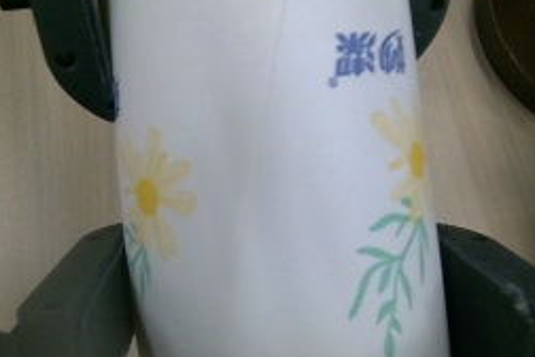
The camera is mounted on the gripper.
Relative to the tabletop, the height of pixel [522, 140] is 0 mm.
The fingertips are 47 mm off the tabletop.
